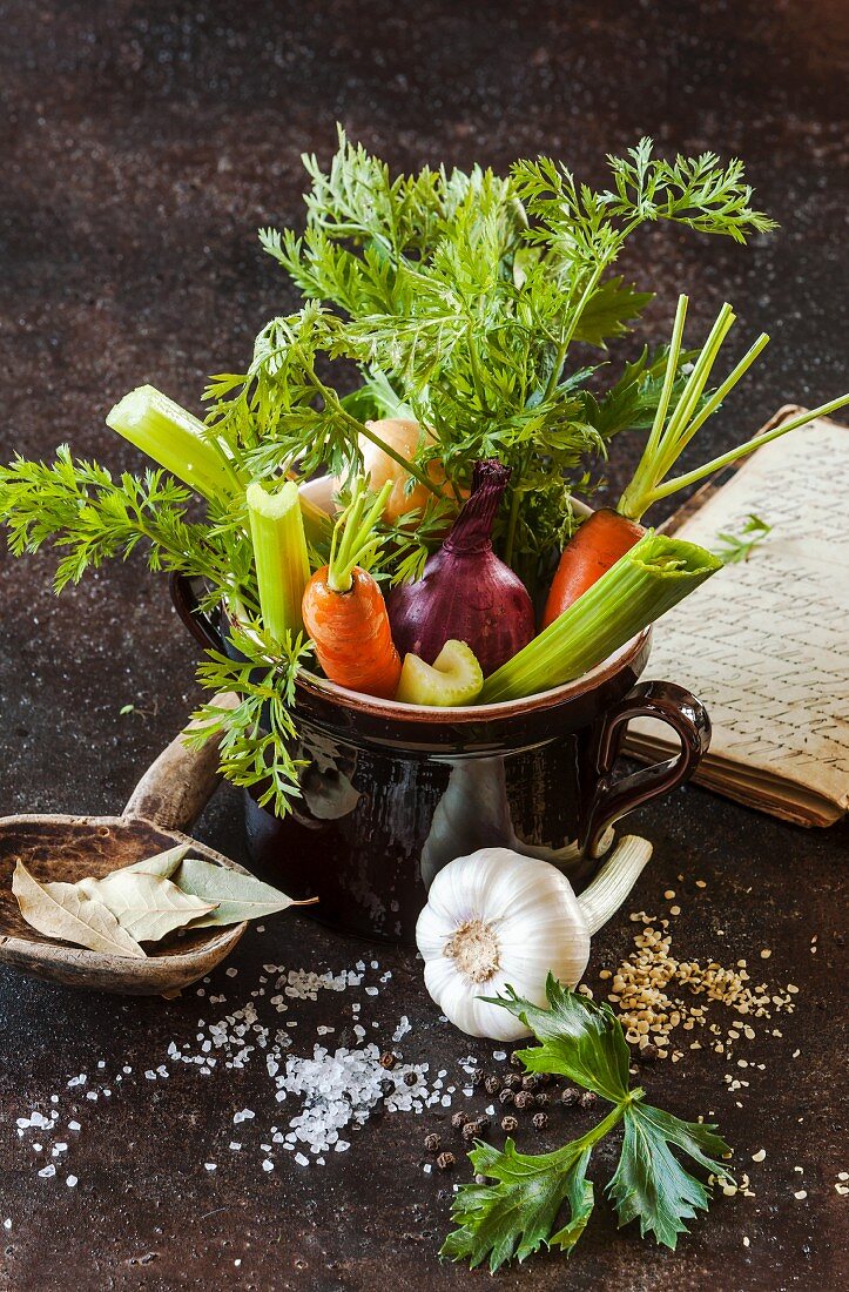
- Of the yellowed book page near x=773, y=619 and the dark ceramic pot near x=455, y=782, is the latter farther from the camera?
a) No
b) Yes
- a
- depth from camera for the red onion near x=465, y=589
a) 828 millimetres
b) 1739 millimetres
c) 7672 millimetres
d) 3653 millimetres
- a
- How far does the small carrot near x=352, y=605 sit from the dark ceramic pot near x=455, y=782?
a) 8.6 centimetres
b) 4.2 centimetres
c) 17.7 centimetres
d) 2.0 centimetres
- a
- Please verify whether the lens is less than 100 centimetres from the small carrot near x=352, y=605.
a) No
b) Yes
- b
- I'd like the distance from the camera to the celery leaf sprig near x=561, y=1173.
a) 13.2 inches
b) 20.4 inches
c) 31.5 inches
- c
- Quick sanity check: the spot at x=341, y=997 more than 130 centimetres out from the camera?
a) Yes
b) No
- b
